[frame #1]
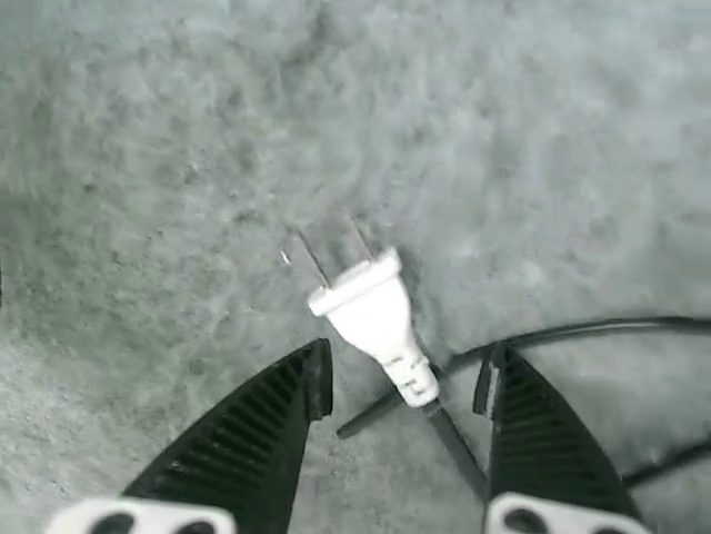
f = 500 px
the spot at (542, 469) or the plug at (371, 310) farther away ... the plug at (371, 310)
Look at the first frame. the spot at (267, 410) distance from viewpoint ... 0.104m
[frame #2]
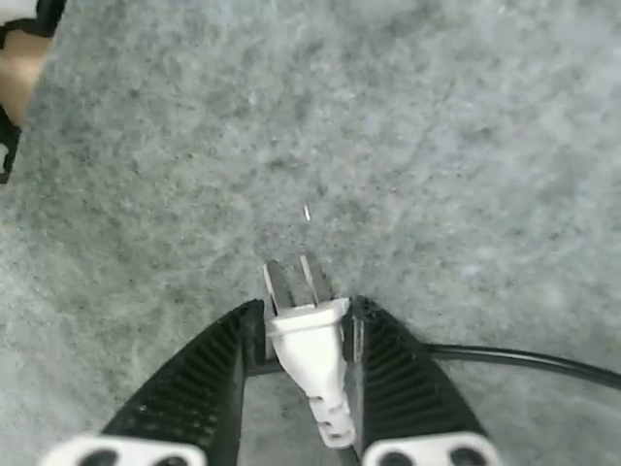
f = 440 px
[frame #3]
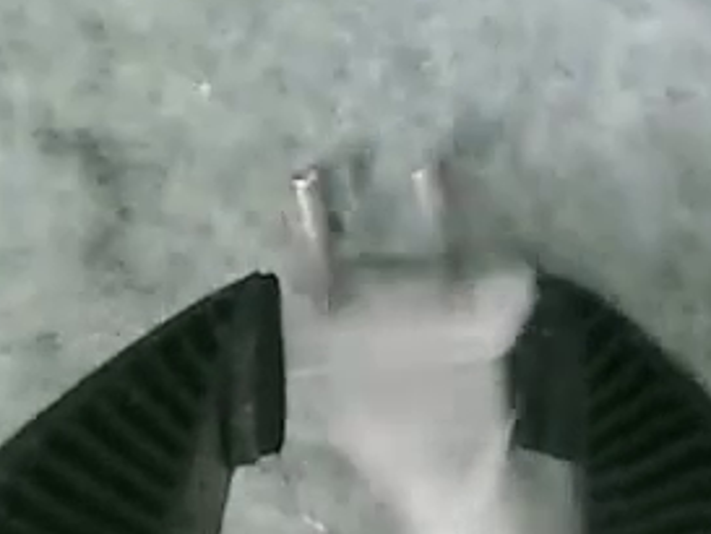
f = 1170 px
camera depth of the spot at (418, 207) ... 0.127m
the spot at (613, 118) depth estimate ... 0.116m
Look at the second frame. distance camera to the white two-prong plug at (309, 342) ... 0.120m
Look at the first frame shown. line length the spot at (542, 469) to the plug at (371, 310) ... 0.058m
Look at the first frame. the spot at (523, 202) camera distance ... 0.118m
